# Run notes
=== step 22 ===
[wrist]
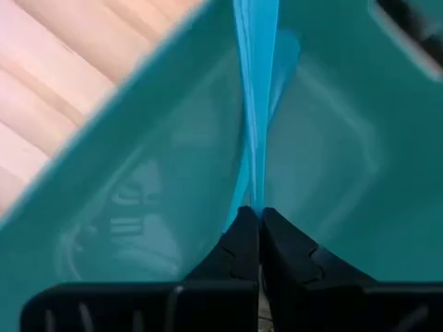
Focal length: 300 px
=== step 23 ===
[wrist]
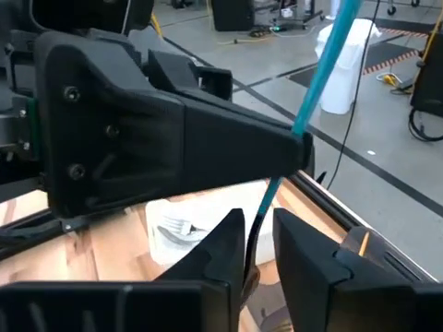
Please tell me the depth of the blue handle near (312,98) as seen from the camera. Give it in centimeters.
Roughly 9.1 centimetres

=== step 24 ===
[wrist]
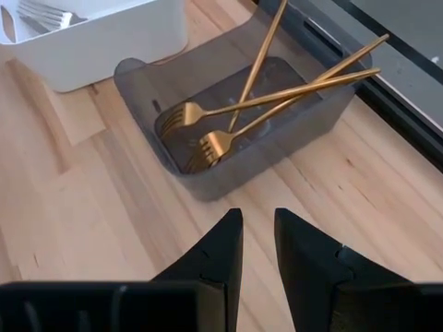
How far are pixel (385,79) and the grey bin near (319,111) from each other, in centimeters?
Roughly 11.7 centimetres

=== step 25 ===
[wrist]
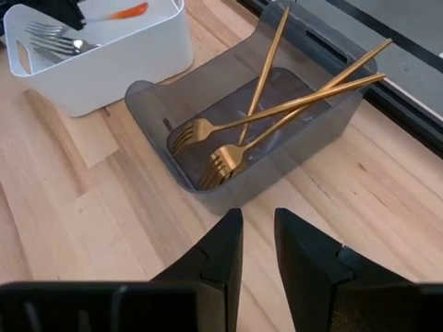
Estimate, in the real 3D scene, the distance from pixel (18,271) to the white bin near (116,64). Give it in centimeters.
Roughly 23.5 centimetres

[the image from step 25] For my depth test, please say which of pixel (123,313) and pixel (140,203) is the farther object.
Pixel (140,203)

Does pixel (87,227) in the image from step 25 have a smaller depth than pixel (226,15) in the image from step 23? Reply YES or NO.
YES

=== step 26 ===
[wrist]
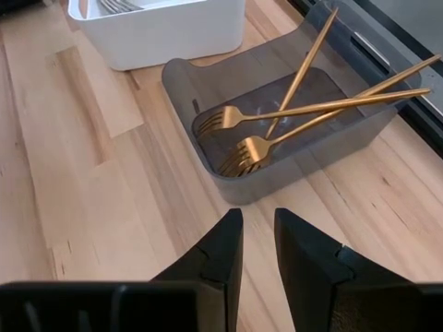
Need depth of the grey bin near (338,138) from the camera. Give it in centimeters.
Roughly 24.2 centimetres

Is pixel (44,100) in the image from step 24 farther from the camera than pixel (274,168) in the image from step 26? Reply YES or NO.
YES

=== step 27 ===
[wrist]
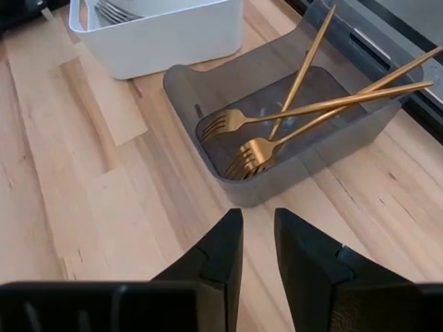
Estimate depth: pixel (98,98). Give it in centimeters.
Roughly 38.7 centimetres

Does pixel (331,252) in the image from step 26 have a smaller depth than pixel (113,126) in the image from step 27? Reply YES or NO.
YES

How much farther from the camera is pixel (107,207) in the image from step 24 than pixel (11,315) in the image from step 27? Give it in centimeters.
26.1 centimetres

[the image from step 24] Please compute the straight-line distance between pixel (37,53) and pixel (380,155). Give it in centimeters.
Roughly 36.0 centimetres

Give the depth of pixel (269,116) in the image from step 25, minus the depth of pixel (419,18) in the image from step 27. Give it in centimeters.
-117.8 centimetres

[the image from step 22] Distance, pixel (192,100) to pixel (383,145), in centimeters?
Roughly 11.3 centimetres

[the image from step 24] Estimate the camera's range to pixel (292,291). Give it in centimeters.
Roughly 9.0 centimetres

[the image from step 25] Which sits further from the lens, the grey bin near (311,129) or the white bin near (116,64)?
The white bin

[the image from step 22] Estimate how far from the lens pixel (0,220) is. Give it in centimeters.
Roughly 15.6 centimetres

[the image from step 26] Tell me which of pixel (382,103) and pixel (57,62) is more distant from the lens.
Pixel (57,62)

